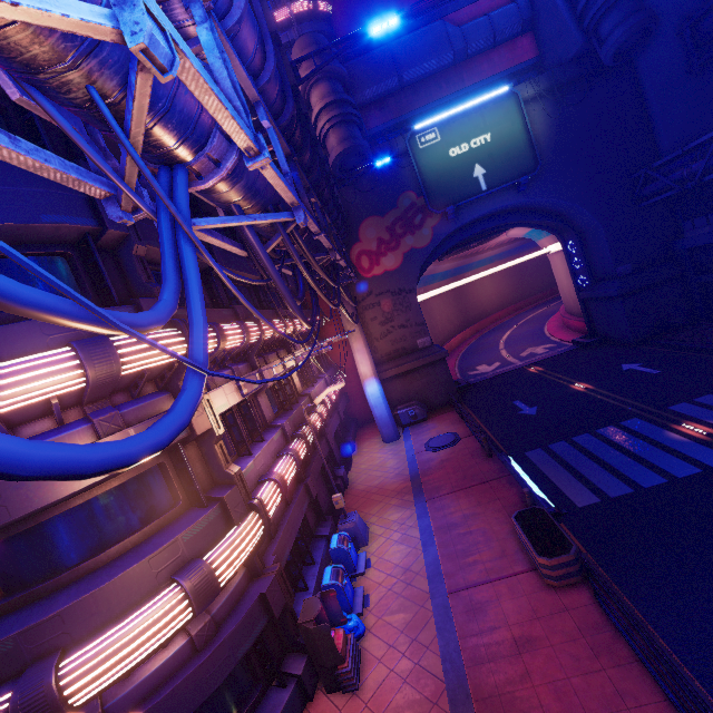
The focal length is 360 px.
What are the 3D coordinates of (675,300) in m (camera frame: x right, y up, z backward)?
(21.49, 3.79, -24.00)

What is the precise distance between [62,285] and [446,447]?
19091 mm

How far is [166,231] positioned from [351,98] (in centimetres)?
2237

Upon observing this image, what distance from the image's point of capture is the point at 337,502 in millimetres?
13633

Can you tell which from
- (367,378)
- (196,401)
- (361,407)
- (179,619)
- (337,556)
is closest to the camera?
(196,401)

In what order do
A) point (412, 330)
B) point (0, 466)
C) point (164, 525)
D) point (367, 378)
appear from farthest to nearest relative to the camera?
point (412, 330) > point (367, 378) > point (164, 525) > point (0, 466)

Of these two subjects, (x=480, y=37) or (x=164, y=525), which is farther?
(x=480, y=37)

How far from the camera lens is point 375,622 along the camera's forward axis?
1002 centimetres

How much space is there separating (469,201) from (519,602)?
22.8 m

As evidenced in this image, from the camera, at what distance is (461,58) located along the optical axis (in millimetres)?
25172

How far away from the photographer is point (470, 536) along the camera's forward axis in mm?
11969

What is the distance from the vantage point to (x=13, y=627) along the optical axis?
5.79 meters

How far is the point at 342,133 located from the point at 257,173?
17.6m

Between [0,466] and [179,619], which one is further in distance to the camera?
[179,619]

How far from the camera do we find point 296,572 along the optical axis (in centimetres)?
1196

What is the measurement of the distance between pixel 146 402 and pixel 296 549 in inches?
304

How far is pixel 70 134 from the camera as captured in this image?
11.4 ft

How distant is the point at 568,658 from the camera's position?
7.40 meters

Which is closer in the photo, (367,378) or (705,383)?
(705,383)

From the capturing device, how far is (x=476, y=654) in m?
8.17

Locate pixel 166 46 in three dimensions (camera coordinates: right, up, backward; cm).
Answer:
(-145, 237, -272)

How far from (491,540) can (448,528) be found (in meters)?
1.73

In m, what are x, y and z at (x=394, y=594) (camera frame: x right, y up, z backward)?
(1.16, -7.17, -10.74)
